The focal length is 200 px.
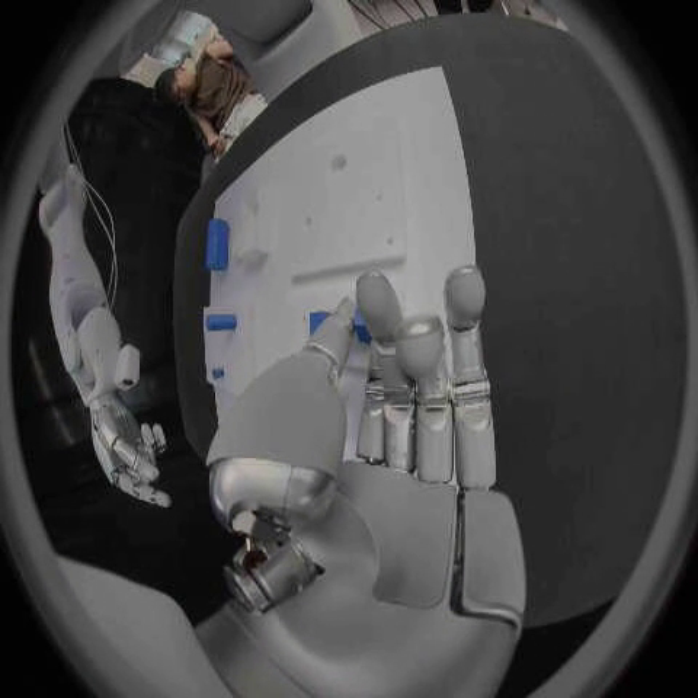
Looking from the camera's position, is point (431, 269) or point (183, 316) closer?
point (431, 269)

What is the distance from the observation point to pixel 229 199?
0.255 meters

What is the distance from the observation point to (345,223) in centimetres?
15.1

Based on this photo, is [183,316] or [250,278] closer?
[250,278]

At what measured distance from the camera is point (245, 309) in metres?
0.222

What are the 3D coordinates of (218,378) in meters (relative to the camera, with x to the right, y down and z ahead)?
(-0.211, 0.039, 0.268)

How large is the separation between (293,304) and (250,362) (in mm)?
91

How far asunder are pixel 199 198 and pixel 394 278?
0.541m

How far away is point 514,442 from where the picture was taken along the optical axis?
4.32 inches

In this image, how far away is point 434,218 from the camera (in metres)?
0.124

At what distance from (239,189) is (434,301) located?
310 millimetres

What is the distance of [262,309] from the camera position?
0.216 metres

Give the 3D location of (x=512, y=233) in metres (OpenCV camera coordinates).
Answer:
(0.113, -0.064, 0.101)

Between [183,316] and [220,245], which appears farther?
[183,316]

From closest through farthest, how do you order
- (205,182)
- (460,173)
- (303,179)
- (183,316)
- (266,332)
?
1. (460,173)
2. (303,179)
3. (266,332)
4. (205,182)
5. (183,316)

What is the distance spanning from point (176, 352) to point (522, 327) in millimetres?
763

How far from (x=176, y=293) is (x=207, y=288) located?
29.8 centimetres

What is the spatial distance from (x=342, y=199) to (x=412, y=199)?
0.059 metres

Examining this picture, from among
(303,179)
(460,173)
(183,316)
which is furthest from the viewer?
(183,316)

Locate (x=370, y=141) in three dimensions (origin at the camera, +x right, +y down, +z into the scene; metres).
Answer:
(0.016, -0.144, 0.136)

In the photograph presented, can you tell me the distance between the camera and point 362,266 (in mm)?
150

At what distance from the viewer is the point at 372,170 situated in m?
0.136

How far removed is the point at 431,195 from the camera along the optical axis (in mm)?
122
